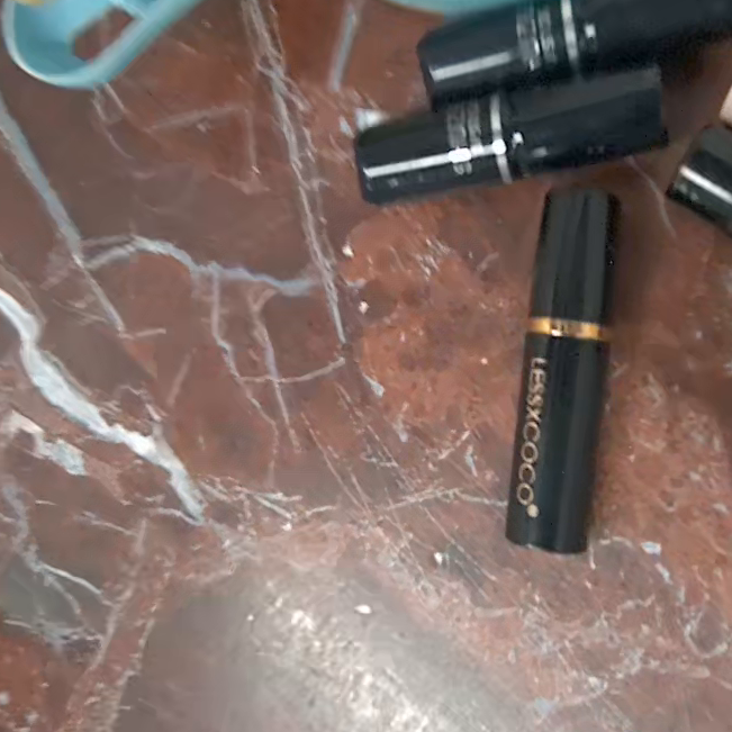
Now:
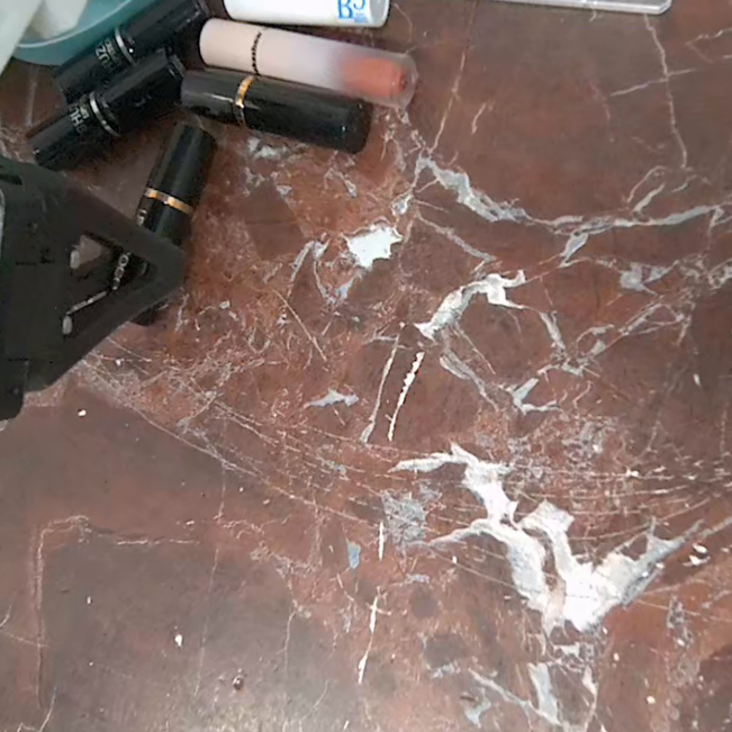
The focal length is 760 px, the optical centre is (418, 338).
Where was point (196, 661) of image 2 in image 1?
out of view
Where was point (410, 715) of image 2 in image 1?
out of view
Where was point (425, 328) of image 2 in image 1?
out of view
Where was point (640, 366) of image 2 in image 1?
out of view
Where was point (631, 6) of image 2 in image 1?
out of view
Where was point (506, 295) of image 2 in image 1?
out of view
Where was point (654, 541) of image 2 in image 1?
out of view
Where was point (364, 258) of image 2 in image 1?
out of view
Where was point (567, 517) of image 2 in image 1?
out of view
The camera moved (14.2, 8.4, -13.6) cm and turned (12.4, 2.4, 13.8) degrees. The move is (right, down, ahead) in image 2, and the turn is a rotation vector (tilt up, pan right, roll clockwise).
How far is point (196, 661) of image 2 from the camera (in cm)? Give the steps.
In image 1: out of view, so can't triangulate
Depth ≈ 28.6 cm
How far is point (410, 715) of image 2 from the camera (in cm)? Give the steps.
In image 1: out of view, so can't triangulate
Depth ≈ 25.7 cm
